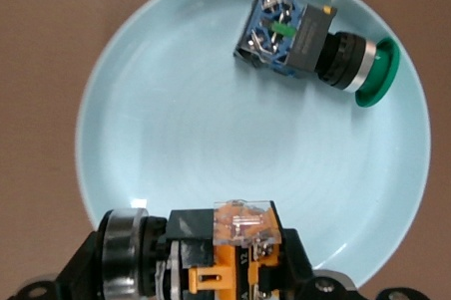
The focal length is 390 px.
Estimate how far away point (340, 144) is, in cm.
22.0
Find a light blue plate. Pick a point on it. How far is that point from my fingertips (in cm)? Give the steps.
Where the fingertips would meet: at (194, 246), depth ≈ 16.4 cm
Light blue plate: at (186, 128), depth ≈ 21.2 cm
Forward = object depth - fingertip depth = 21.2 - 16.4 = 4.8 cm
Right of the fingertips ≈ -0.7 cm
Down from the fingertips ≈ -4.7 cm
Distance = √(forward² + right² + down²) = √(4.8² + (-0.7)² + (-4.7)²) = 6.8 cm
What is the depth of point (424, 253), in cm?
22.8
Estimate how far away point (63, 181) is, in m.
0.21
